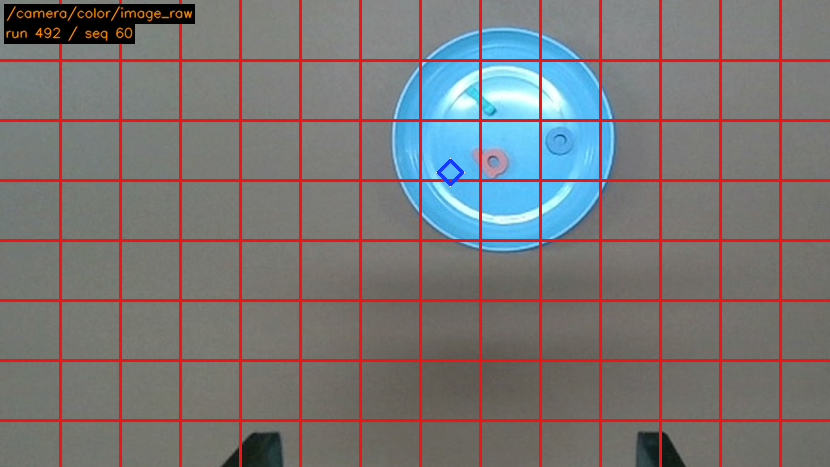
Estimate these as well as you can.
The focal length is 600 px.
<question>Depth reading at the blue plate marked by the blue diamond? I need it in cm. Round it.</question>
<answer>55</answer>
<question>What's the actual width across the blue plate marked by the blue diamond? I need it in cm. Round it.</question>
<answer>20</answer>
